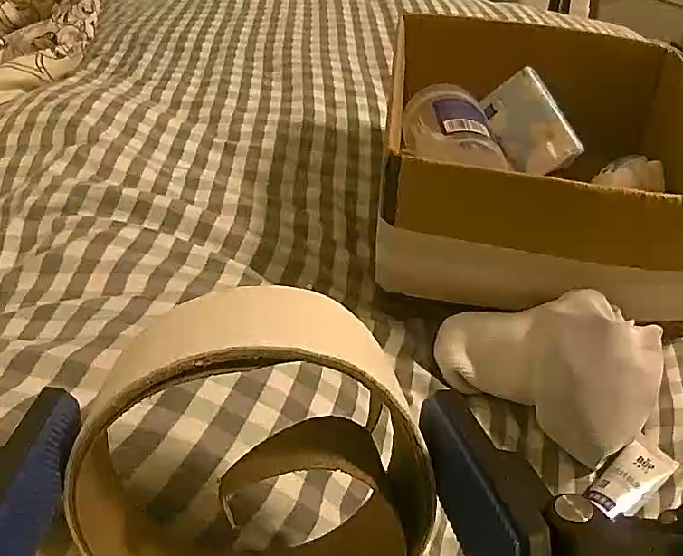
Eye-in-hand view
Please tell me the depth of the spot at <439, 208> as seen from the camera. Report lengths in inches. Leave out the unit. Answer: 10.3
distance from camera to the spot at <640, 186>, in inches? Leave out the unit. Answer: 13.2
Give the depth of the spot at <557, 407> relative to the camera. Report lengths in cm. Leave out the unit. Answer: 25.4
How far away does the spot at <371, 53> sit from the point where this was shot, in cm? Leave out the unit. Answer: 52.0
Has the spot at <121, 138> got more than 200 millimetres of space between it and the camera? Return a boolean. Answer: true
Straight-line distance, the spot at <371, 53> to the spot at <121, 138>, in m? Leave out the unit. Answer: 0.276
